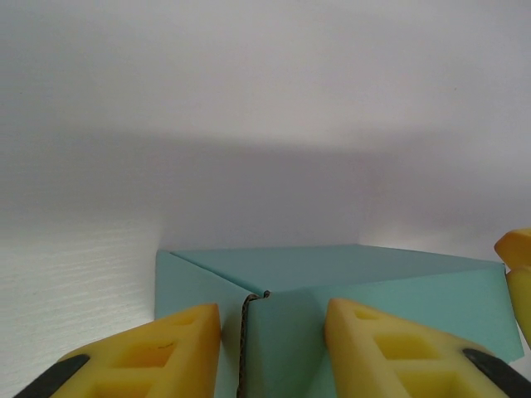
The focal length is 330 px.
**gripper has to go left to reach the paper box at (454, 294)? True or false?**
False.

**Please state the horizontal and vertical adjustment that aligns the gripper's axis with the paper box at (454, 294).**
Move the gripper 8.0 centimeters to the right and 2.7 centimeters down.

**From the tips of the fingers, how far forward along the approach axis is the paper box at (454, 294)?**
Roughly 4.0 centimeters ahead of the tips.

